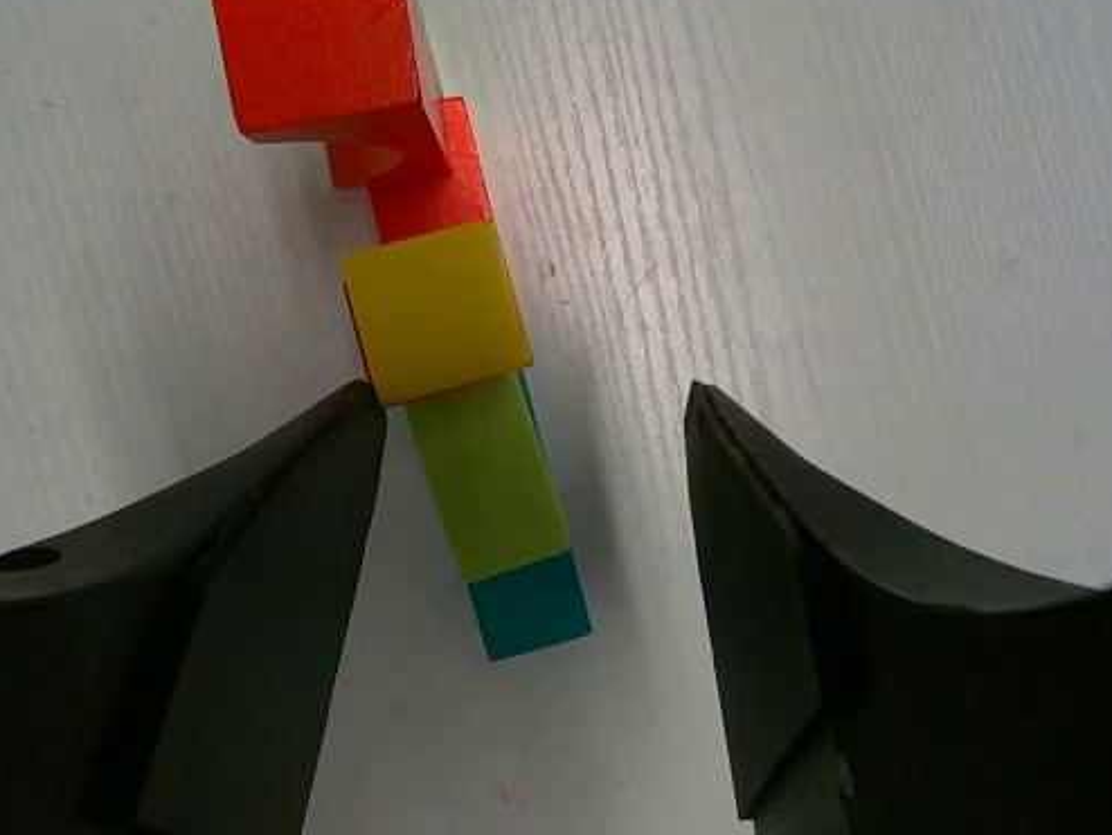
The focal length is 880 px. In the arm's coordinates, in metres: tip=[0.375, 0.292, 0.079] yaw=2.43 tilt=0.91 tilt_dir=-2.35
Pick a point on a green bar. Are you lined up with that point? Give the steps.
Green bar: pixel (485, 480)
Spot straight below the gripper: (524, 389)
Error right in the image ≈ -0.008 m
Error up in the image ≈ -0.020 m
Image right, in the arm's axes = (cos(yaw), sin(yaw)) = (cos(2.43), sin(2.43)) = (-0.757, 0.653)
Image up, in the arm's axes = (-sin(yaw), cos(yaw)) = (-0.653, -0.757)
Move = error right × image right + error up × image up = -0.008 × (-0.757, 0.653) + (-0.020) × (-0.653, -0.757) = (0.019, 0.010) m
Goal = tip + move = (0.375, 0.292) + (0.019, 0.010) = (0.394, 0.302) m
Distance to move = √(0.019² + 0.010²) = 0.021 m
Lined up (within 0.02 m)? 0.021 ≥ 0.02, so no
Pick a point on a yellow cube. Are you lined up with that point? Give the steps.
Yellow cube: pixel (437, 311)
Spot straight below the gripper: (524, 389)
Error right in the image ≈ -0.016 m
Error up in the image ≈ 0.015 m
Image right, in the arm's axes = (cos(yaw), sin(yaw)) = (cos(2.43), sin(2.43)) = (-0.757, 0.653)
Image up, in the arm's axes = (-sin(yaw), cos(yaw)) = (-0.653, -0.757)
Move = error right × image right + error up × image up = -0.016 × (-0.757, 0.653) + 0.015 × (-0.653, -0.757) = (0.002, -0.022) m
Goal = tip + move = (0.375, 0.292) + (0.002, -0.022) = (0.377, 0.270) m
Distance to move = √(0.002² + (-0.022)²) = 0.022 m
Lined up (within 0.02 m)? 0.022 ≥ 0.02, so no
